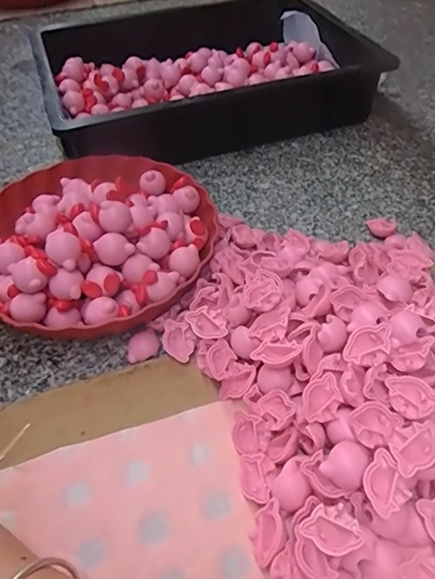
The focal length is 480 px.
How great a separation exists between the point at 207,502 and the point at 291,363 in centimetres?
11.2

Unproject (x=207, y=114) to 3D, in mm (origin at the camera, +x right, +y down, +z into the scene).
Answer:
(-12, -209, 563)

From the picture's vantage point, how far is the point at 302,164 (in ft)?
1.990

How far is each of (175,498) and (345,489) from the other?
0.116 metres

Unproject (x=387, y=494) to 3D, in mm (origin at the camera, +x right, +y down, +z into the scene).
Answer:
(105, 126, 300)

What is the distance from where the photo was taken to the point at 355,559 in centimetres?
29.9

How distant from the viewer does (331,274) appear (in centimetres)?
41.3

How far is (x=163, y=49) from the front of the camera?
30.18 inches

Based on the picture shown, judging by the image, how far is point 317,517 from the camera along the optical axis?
0.306 meters

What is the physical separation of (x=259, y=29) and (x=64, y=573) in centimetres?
81.9

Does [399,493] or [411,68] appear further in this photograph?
[411,68]

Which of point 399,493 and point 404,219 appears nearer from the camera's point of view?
point 399,493

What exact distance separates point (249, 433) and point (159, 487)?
0.243 ft

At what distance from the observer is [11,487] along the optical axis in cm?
35.3

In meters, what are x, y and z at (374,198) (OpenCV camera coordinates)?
(0.186, -0.108, 0.558)

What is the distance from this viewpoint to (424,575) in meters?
0.298

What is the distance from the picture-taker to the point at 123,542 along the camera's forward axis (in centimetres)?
32.6

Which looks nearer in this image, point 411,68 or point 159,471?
point 159,471

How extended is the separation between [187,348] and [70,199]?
0.607ft

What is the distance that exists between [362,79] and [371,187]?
0.496ft

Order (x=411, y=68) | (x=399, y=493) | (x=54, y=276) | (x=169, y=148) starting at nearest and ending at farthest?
(x=399, y=493), (x=54, y=276), (x=169, y=148), (x=411, y=68)

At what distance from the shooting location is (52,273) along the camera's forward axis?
404 mm

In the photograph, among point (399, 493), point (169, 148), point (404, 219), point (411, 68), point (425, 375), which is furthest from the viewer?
point (411, 68)
